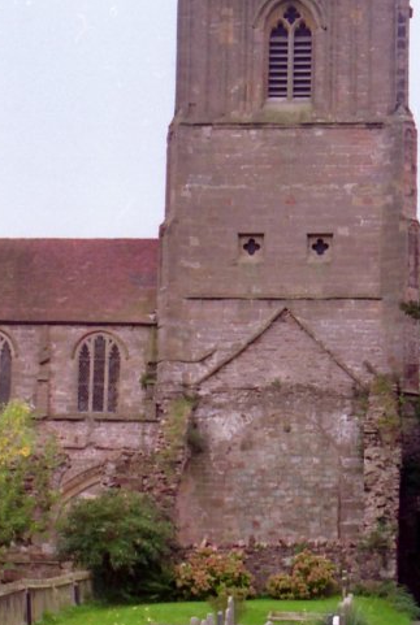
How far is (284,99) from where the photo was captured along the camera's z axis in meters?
44.6

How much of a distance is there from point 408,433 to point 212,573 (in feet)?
26.4

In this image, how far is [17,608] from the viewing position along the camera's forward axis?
1133 inches

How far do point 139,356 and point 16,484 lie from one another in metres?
11.6

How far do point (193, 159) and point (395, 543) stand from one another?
548 inches

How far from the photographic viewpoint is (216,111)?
1750 inches

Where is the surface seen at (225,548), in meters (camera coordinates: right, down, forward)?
(0.45, 6.95, 40.24)

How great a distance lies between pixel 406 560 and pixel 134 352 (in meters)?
11.6

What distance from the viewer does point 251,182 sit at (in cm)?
4388

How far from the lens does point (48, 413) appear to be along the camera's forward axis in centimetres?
4582

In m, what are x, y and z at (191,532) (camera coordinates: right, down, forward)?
(-0.55, 6.59, 41.13)

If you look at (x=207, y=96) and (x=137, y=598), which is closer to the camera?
(x=137, y=598)

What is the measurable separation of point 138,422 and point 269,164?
30.2 feet

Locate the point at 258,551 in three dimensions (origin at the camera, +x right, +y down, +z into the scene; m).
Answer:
(1.41, 7.01, 40.15)

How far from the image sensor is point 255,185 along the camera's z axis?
4385cm

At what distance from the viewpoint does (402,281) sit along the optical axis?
42.0 m

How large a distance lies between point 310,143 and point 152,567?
14.8m

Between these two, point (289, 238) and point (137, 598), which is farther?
point (289, 238)

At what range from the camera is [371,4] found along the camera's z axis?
1747 inches

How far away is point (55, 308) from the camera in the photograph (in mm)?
47217

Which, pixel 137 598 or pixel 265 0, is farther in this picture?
pixel 265 0
